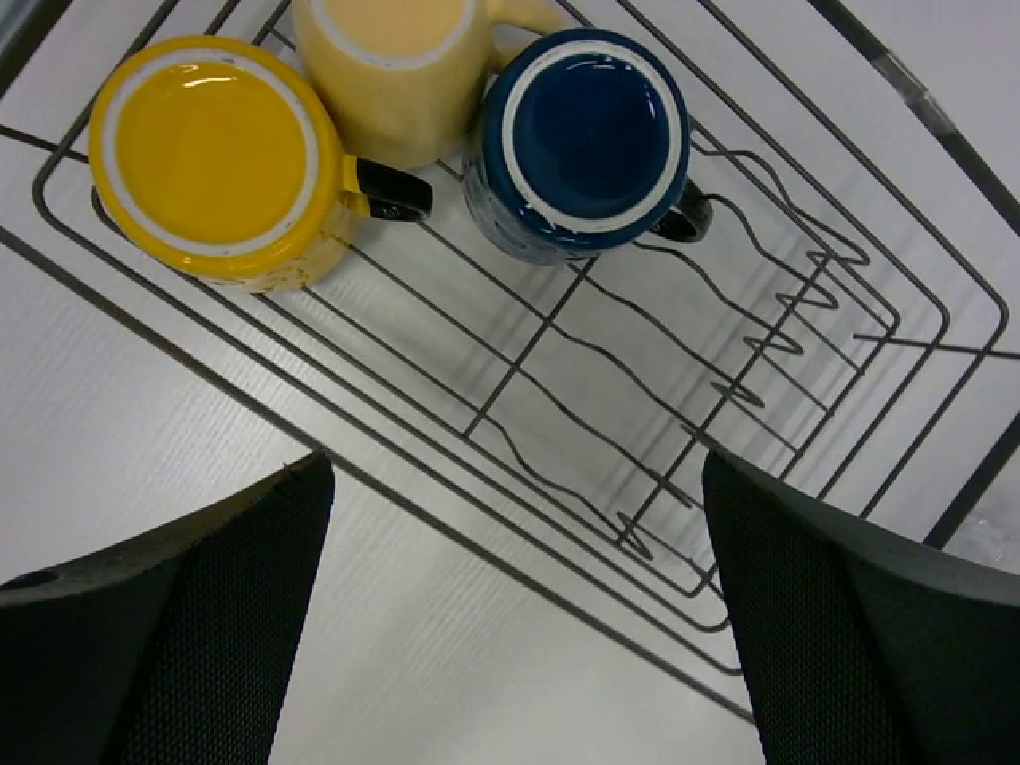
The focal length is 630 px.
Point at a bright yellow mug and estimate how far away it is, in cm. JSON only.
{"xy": [225, 171], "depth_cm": 21.4}
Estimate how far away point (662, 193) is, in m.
0.24
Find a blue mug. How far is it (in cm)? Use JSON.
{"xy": [579, 144], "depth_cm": 23.6}
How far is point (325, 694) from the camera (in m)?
0.36
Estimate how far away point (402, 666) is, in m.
0.36
